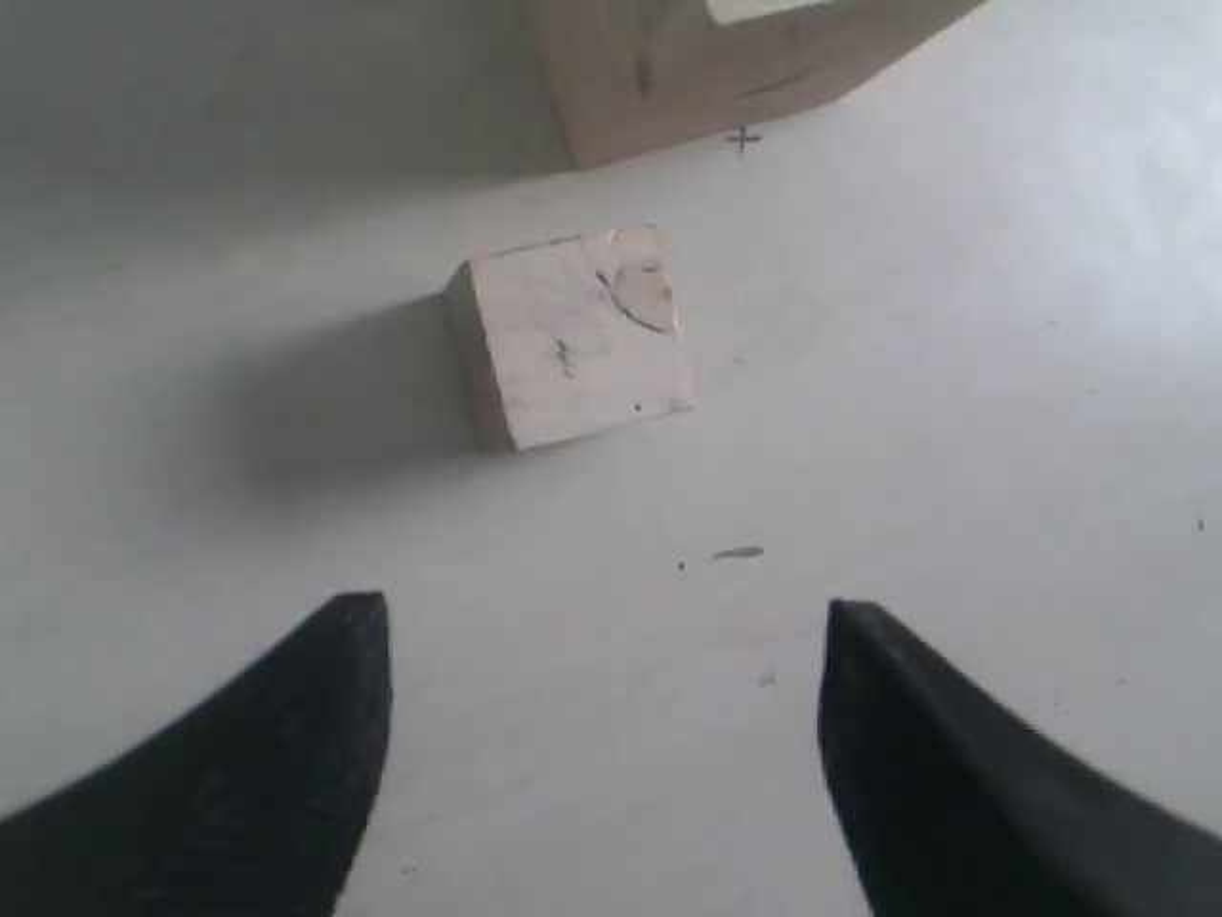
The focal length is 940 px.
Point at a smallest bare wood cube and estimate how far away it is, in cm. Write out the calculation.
Location: (566, 325)
Endpoints: (547, 246), (590, 432)
Size in the image = sqrt((590 - 547)^2 + (432 - 246)^2) = 191 px
Real size: about 3.8 cm
Depth = focal length * real size / size in the image = 940 * 3.8 / 191 = 18.7 cm
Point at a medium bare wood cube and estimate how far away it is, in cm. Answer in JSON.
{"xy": [646, 75], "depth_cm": 17.8}
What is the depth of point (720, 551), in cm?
23.3
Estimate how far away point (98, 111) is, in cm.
19.5
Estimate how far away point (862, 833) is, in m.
0.10
